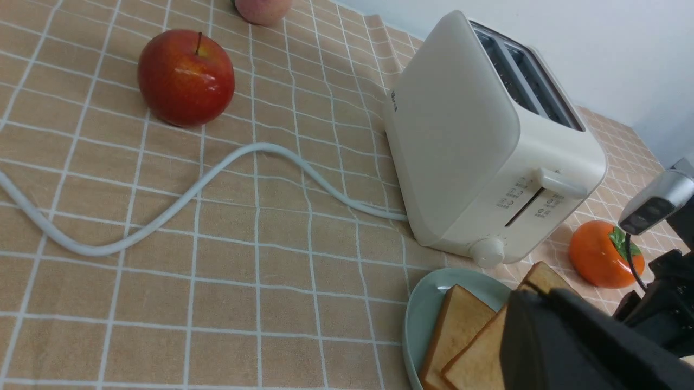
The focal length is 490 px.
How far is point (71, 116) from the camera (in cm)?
37.8
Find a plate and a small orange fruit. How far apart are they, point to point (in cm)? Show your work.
Plate: pixel (429, 304), depth ~ 44.1 cm
Small orange fruit: pixel (601, 254), depth ~ 56.4 cm
Gap across the image ~ 21.9 cm
Depth gap = 56.4 - 44.1 = 12.3 cm
Distance = sqrt(gap across the image**2 + depth gap**2) = sqrt(21.9**2 + 12.3**2) = 25.1 cm
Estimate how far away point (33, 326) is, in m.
0.27
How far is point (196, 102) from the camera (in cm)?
40.0
